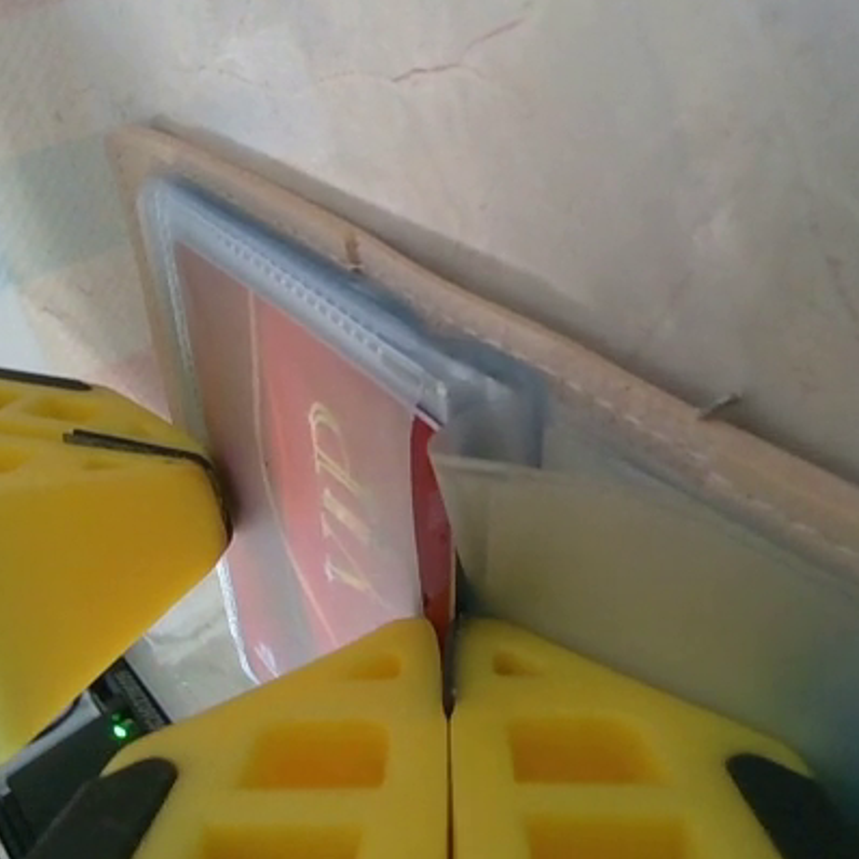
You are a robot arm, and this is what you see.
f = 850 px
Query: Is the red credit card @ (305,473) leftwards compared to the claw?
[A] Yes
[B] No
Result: [A]
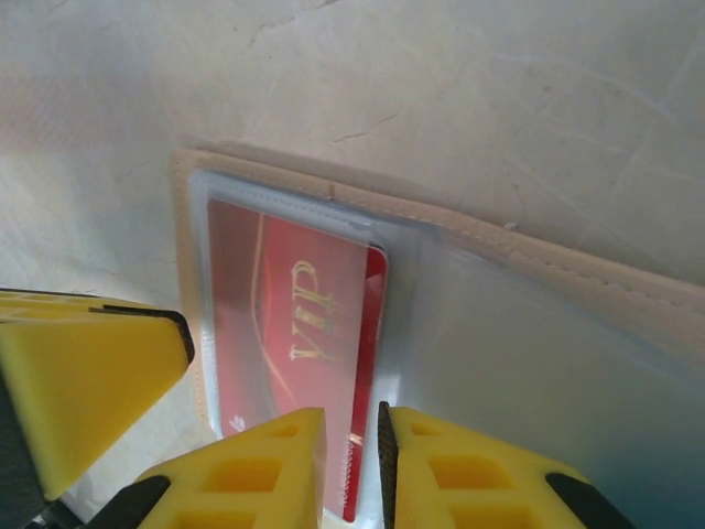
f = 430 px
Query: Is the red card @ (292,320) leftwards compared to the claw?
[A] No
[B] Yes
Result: [B]
